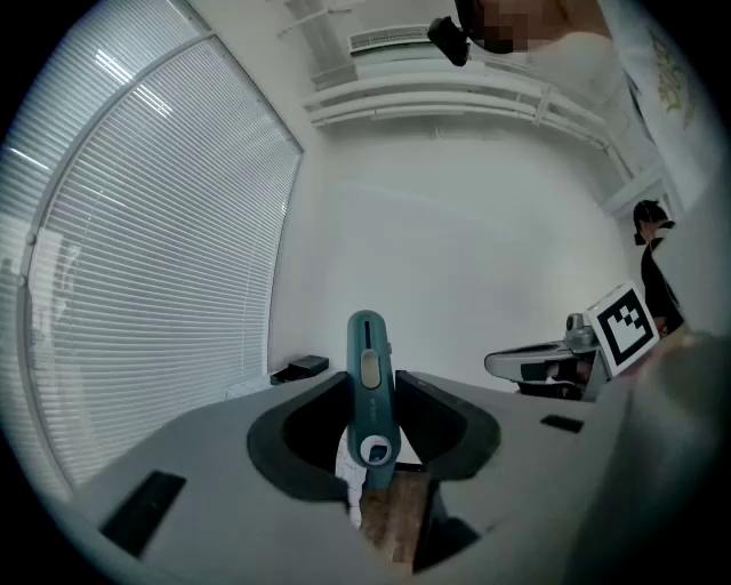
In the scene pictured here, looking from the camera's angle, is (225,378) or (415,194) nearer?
(225,378)

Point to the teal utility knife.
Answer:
(369, 376)

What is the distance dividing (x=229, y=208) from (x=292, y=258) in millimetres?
476

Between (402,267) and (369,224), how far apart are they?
0.37 m

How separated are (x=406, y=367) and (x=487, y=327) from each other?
1.640 feet

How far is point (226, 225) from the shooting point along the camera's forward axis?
1.975 feet

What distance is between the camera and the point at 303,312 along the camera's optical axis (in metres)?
1.12

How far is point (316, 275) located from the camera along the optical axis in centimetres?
112.9

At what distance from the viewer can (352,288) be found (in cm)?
105.1

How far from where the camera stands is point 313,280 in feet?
3.71

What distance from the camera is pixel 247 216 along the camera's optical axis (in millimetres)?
699

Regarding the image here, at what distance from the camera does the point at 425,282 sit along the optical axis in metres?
0.94

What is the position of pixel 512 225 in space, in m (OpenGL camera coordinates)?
(0.894, 0.404, -0.832)

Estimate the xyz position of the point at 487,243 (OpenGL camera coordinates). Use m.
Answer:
(0.705, 0.278, -0.868)

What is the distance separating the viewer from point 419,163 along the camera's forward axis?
3.420ft

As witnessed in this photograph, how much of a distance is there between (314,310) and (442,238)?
3.004 feet

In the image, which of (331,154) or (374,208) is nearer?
(374,208)

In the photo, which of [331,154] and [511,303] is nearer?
[511,303]
